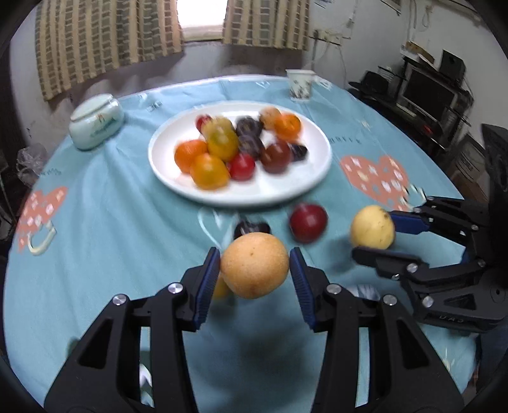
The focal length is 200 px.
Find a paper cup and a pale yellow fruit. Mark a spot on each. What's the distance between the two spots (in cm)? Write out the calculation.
Paper cup: at (300, 79), depth ≈ 39.5 cm
Pale yellow fruit: at (254, 264), depth ≈ 10.7 cm
Gap in the image plane ≈ 34.8 cm
Depth gap = 39.5 - 10.7 = 28.8 cm
Total distance = sqrt(gap in the image plane^2 + depth gap^2) = sqrt(34.8^2 + 28.8^2) = 45.2 cm
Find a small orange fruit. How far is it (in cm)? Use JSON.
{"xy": [186, 152], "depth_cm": 21.4}
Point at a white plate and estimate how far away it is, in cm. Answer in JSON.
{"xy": [297, 174], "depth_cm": 24.5}
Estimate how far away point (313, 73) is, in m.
0.390
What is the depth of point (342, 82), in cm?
107.7
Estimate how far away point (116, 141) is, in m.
0.298
